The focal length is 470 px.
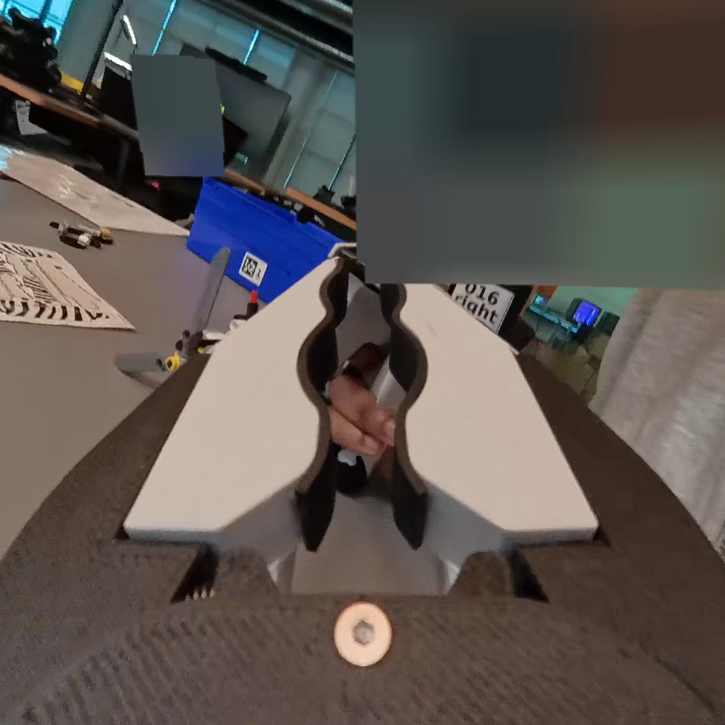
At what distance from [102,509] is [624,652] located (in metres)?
0.066

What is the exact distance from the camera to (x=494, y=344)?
0.322 ft

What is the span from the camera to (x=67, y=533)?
2.65 inches

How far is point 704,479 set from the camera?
0.197m

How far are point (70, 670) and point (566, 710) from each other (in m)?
0.049

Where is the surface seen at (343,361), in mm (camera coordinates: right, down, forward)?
(-10, -3, 245)

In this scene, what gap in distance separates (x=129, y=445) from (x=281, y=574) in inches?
5.67

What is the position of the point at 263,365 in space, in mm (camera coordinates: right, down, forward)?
(-19, 0, 94)

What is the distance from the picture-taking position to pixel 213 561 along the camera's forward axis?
66 mm

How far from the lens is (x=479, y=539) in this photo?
6.9cm

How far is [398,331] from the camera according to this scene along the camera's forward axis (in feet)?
0.345

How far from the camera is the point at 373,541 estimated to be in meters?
0.262

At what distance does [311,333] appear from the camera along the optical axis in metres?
0.101

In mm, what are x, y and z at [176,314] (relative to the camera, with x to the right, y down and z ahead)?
(-162, -46, 414)

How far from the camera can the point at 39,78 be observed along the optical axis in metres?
2.134
